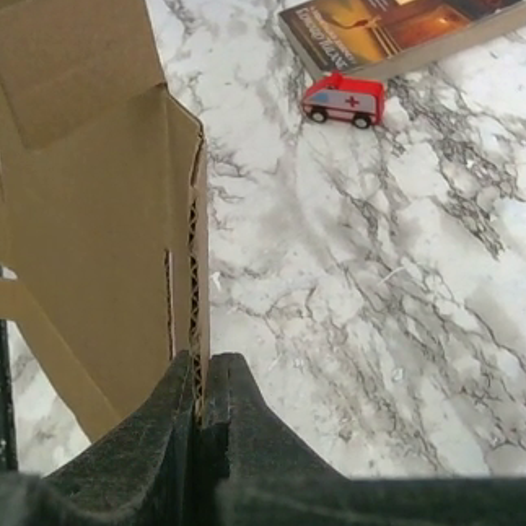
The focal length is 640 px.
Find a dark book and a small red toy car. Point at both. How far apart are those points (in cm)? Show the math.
Dark book: pixel (442, 4), depth ≈ 58.7 cm
Small red toy car: pixel (344, 98), depth ≈ 53.7 cm
Gap in the image plane ≈ 14.3 cm
Depth gap = 58.7 − 53.7 = 5.0 cm
Distance = √(gap in the image plane² + depth gap²) = √(14.3² + 5.0²) = 15.1 cm
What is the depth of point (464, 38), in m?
0.568
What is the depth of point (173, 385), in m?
0.119
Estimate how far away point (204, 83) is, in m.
0.623
